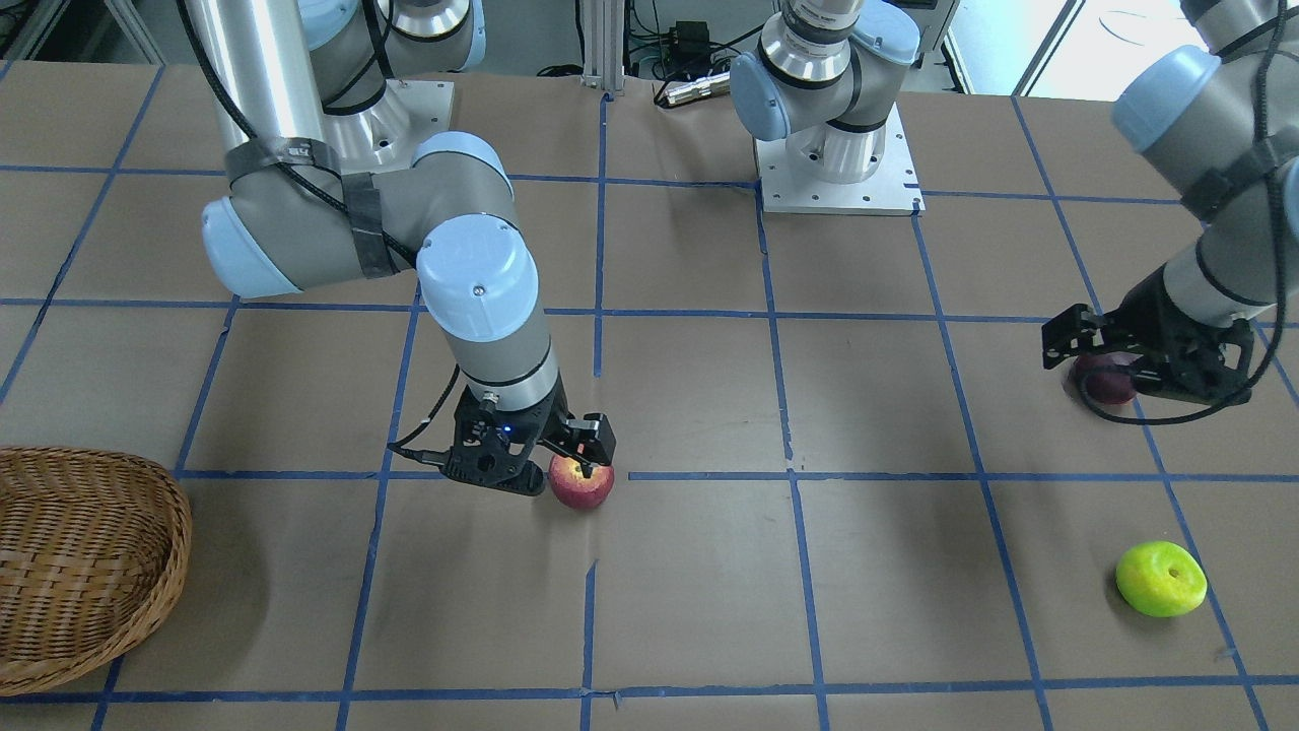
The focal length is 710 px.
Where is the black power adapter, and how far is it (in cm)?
(691, 45), 222.9 cm
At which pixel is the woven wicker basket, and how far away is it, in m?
(94, 543), 0.768 m
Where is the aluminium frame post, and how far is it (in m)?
(603, 19), 1.086 m
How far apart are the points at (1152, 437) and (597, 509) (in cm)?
71.8
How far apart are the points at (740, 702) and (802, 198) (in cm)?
71.5
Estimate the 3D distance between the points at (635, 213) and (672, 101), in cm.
24.2
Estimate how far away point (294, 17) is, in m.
0.539
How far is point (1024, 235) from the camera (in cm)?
108.6
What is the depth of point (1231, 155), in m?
0.502
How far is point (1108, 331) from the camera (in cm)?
66.5
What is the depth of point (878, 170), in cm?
110.4
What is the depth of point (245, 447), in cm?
85.0
